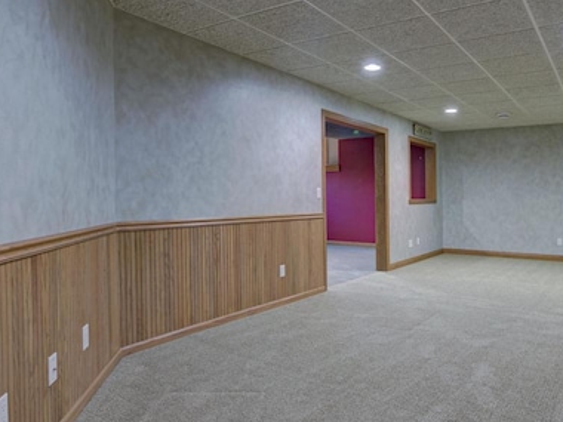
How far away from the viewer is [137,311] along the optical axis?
3.51m

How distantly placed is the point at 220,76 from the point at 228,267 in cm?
165

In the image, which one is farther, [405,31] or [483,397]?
[405,31]

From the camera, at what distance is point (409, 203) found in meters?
7.35

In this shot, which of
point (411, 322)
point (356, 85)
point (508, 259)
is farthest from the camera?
point (508, 259)

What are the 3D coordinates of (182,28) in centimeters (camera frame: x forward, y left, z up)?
(363, 72, 137)

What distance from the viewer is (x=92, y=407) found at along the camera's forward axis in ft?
8.49

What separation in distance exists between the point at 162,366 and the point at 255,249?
61.4 inches

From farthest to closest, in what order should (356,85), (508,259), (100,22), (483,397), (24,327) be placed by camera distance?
(508,259), (356,85), (100,22), (483,397), (24,327)

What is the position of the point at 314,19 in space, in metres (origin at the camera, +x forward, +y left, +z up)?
(3.31, -0.25, 1.36)

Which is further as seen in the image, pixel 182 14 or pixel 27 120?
pixel 182 14

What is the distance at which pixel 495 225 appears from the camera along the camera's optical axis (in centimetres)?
798

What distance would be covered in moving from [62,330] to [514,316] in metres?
3.50

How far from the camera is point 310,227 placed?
17.0 ft

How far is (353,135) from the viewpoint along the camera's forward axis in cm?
1021

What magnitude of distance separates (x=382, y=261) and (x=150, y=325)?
3.96m

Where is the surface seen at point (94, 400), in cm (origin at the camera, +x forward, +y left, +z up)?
(268, 98, -101)

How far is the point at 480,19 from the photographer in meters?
3.11

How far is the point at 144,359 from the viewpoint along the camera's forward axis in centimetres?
333

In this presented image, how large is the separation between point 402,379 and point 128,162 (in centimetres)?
234

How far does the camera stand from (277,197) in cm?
475

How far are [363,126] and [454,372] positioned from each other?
4.02 m

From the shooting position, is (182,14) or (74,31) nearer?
(74,31)
